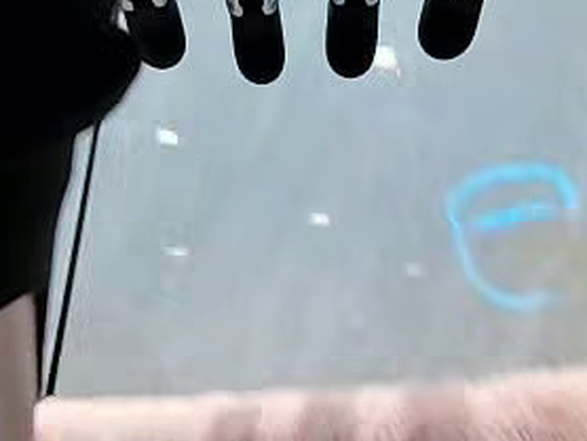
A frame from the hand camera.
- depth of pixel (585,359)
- From the lens, pixel (585,359) is about 24.7 cm away.
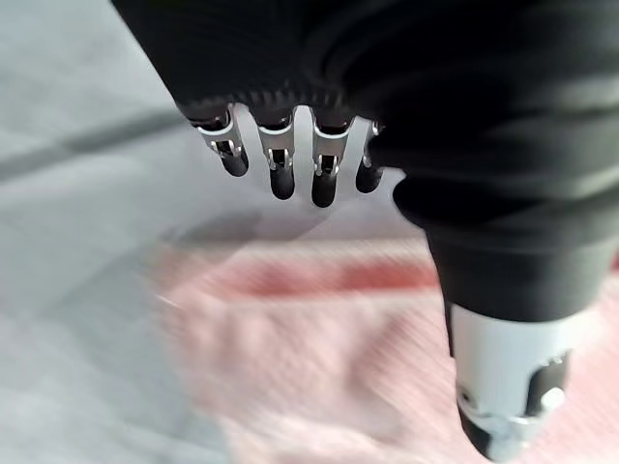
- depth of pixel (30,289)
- From the lens, pixel (30,289) is about 31.7 cm away.
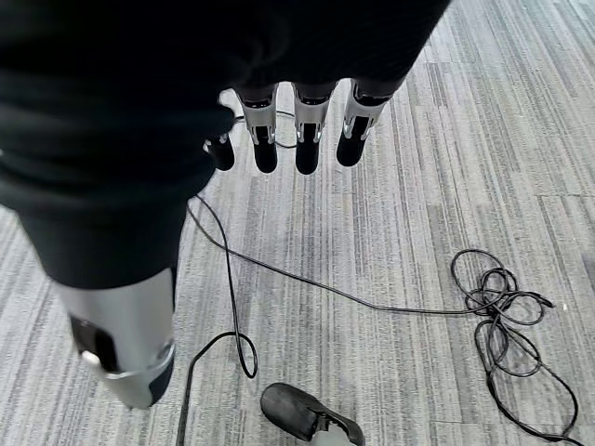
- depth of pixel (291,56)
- From the lens, pixel (291,56) is about 6.7 cm away.
